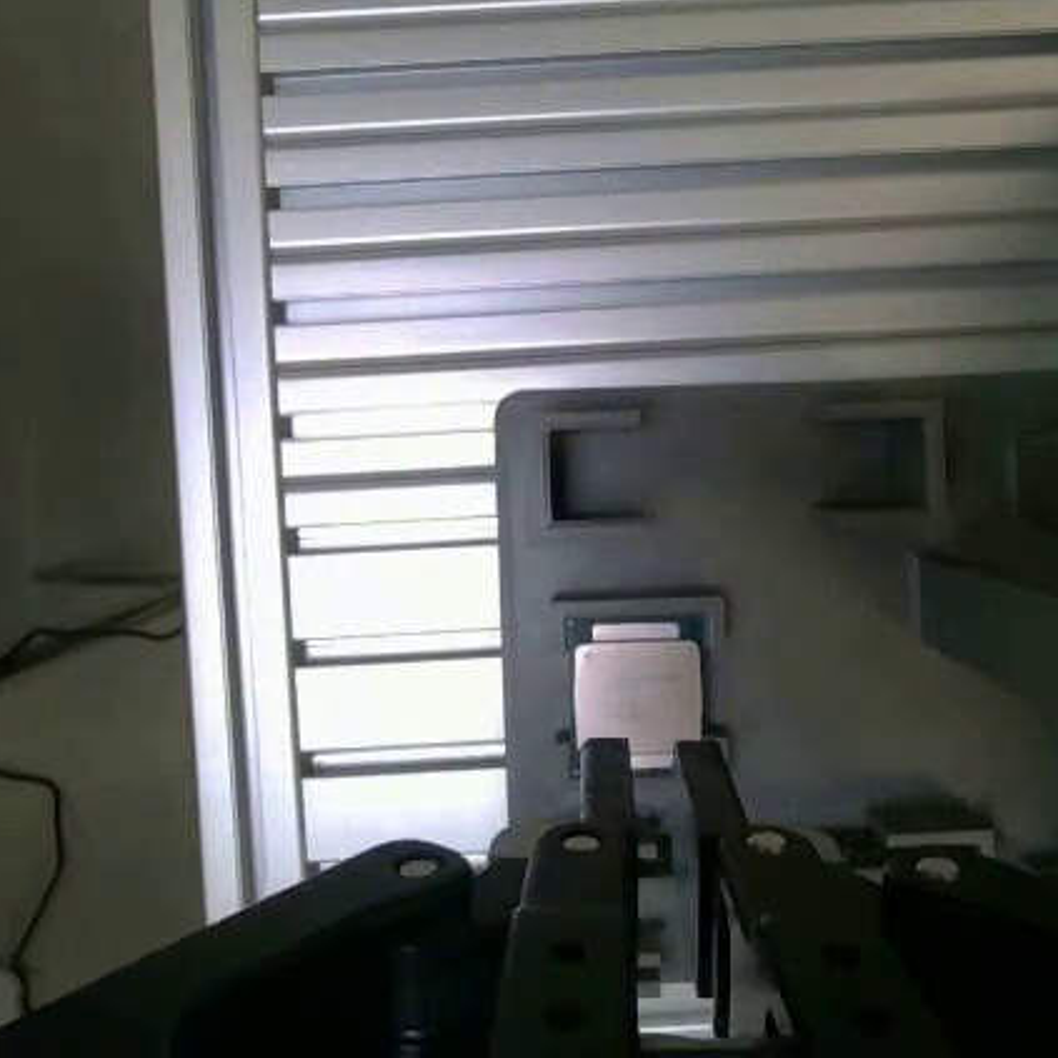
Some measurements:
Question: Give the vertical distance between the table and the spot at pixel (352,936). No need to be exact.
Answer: approximately 250 millimetres

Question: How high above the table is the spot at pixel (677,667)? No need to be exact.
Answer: approximately 19 millimetres

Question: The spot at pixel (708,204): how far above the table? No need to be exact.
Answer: approximately 0 millimetres

